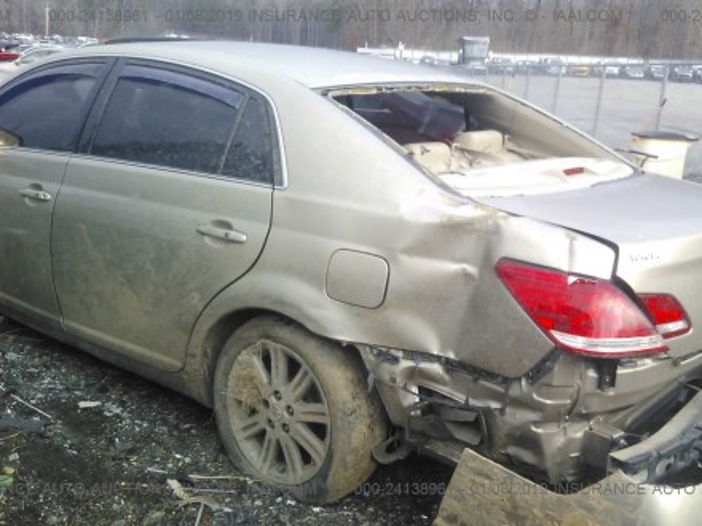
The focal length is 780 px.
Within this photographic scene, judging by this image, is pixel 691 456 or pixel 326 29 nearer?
pixel 691 456

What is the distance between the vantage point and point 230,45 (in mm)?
3570

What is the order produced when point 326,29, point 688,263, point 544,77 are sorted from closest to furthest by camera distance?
1. point 688,263
2. point 544,77
3. point 326,29

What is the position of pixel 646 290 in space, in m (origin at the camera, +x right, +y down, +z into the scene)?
(0.86, 0.08, 2.26)

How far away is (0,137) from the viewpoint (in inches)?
158

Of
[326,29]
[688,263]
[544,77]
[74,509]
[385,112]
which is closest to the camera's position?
[688,263]

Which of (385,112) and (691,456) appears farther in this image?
(385,112)

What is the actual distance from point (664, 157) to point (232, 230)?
566cm

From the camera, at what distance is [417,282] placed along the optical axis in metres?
2.45

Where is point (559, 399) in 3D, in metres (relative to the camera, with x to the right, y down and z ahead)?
(0.61, 0.40, 2.25)

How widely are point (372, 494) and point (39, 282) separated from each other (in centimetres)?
192

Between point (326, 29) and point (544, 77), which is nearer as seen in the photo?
point (544, 77)

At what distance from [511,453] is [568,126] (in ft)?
6.17

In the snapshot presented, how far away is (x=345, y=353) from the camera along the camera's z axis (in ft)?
8.79

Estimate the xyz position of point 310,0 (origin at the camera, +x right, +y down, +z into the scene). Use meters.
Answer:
(-2.18, -14.02, 42.07)

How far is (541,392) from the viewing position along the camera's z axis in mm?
2264

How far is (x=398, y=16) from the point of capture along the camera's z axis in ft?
121

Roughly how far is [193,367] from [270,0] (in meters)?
35.5

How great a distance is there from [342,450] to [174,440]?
1003mm

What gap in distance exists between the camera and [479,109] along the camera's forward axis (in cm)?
379

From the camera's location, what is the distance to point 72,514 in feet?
9.14

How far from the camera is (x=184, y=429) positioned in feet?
11.4

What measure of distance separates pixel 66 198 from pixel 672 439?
8.85 ft
